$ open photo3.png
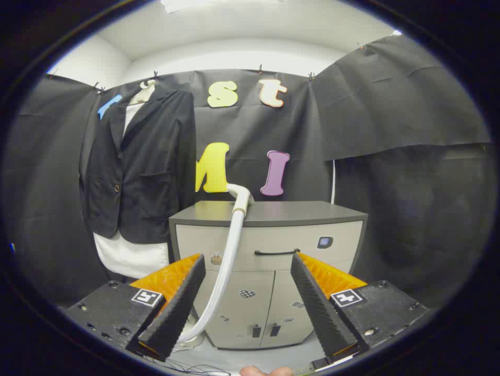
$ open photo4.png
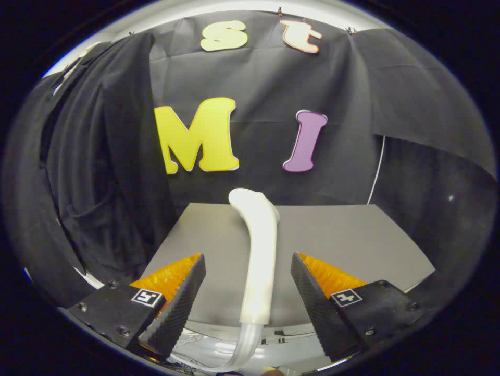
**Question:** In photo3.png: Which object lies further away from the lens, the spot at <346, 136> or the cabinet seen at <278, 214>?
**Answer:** The spot at <346, 136>.

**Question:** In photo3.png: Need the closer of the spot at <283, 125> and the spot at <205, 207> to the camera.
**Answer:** The spot at <205, 207>.

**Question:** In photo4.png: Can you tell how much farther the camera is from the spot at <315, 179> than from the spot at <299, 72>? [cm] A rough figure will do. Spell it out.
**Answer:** Twenty-four centimetres.

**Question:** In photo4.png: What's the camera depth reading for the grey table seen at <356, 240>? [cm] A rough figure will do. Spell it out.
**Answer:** Twenty-seven centimetres.

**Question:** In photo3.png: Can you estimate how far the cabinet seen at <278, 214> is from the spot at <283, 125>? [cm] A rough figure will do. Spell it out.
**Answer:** Seventy-seven centimetres.

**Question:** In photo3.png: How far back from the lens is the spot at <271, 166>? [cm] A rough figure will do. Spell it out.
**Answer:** One hundred two centimetres.

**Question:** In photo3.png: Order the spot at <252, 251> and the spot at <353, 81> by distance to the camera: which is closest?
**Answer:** The spot at <252, 251>.

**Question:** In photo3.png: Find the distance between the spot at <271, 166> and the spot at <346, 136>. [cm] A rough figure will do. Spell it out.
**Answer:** Fifty centimetres.

